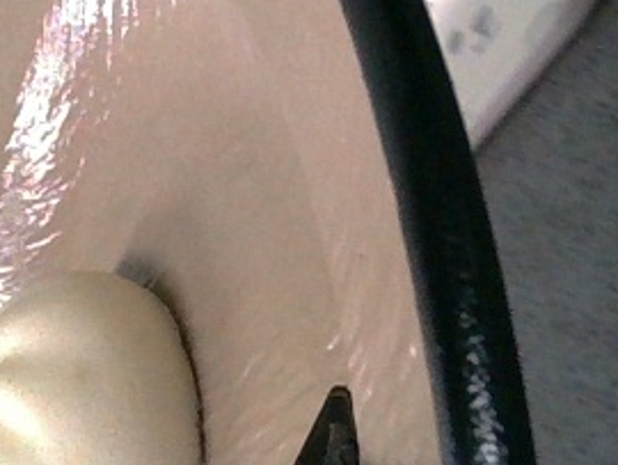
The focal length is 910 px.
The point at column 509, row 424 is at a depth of 6.2 cm.
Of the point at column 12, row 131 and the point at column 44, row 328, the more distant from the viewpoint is the point at column 12, row 131.
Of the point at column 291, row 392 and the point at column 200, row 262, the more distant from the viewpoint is the point at column 200, row 262.
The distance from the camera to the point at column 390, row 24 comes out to 6.7 cm.
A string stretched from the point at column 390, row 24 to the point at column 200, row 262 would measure 9.1 cm.
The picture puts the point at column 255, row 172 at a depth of 13.1 cm.
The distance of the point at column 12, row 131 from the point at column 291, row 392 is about 13.1 cm.
